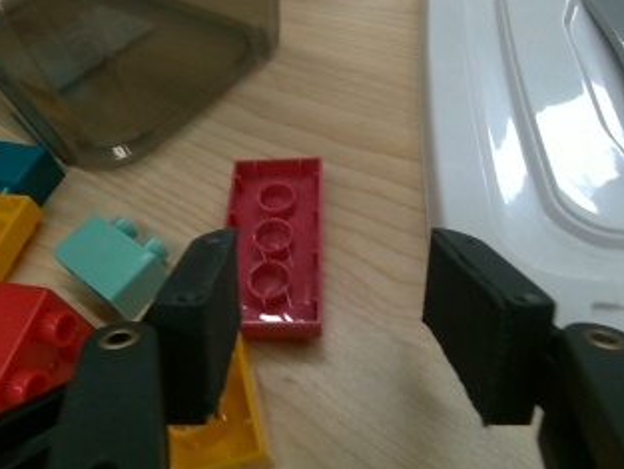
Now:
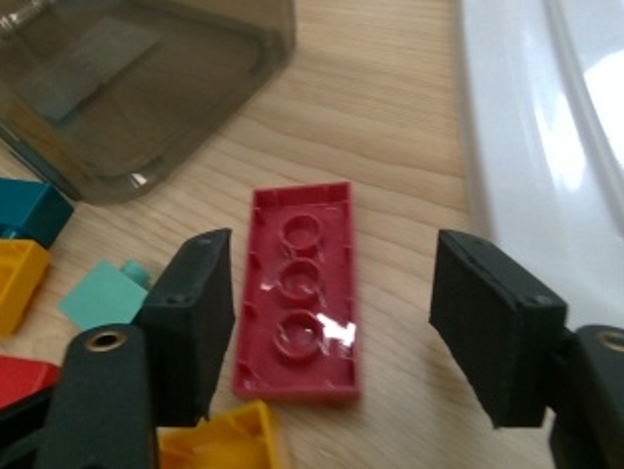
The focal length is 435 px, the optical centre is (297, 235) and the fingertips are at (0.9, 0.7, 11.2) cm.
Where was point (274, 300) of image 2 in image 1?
[249, 252]
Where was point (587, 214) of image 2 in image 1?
[522, 204]
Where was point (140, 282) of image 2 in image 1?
[131, 234]
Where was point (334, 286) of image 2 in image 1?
[303, 242]
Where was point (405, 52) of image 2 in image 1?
[376, 55]
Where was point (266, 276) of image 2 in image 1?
[243, 232]
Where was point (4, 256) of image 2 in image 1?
out of view
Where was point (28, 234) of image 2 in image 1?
[23, 190]
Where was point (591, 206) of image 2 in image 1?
[526, 198]
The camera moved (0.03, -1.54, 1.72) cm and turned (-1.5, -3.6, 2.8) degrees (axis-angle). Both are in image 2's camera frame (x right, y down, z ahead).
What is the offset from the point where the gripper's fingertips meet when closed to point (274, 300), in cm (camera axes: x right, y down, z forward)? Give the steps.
In image 1: (249, 252)
Lens distortion: small
Without the rotation = (249, 252) rotated by (1.5, 3.6, -2.8) degrees = (277, 242)
Disparity in y = 242 − 300 = -58 px
Pixels from centre = 242 − 235 = 7 px
Depth = (focal length × move down − pixels from centre × move ahead) ÷ disparity = (435 × (-1.54) − 7 × 1.72) ÷ (-58) = (-669.9 − 12.04) ÷ (-58) = -681.94 ÷ (-58) = 11.8 cm
Right of the camera = (x − centre x) × depth ÷ focal length = (274 − 297) × 11.8 ÷ 435 = -0.6 cm
Down from the camera = (y − centre y) × depth ÷ focal length = (300 − 235) × 11.8 ÷ 435 = 1.8 cm
From the fingertips = (right, down, depth) − fingertips = (-0.6, 1.8, 11.8) − (0.9, 0.7, 11.2) = (-1.5, 1.1, 0.6) cm
Between the fingers? maybe
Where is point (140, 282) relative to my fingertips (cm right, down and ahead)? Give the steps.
In image 1: (131, 234)
Lens distortion: small
Without the rotation = (131, 234) rotated by (1.5, 3.6, -2.8) degrees = (161, 230)
Disparity in y = 230 − 282 = -52 px
Pixels from centre = 230 − 235 = -5 px
Depth = (focal length × move down − pixels from centre × move ahead) ÷ disparity = (435 × (-1.54) − (-5) × 1.72) ÷ (-52) = (-669.9 − (-8.6)) ÷ (-52) = -661.3 ÷ (-52) = 12.7 cm
Right of the camera = (x − centre x) × depth ÷ focal length = (140 − 297) × 12.7 ÷ 435 = -4.6 cm
Down from the camera = (y − centre y) × depth ÷ focal length = (282 − 235) × 12.7 ÷ 435 = 1.4 cm
From the fingertips = (right, down, depth) − fingertips = (-4.6, 1.4, 12.7) − (0.9, 0.7, 11.2) = (-5.5, 0.7, 1.5) cm
Between the fingers? no
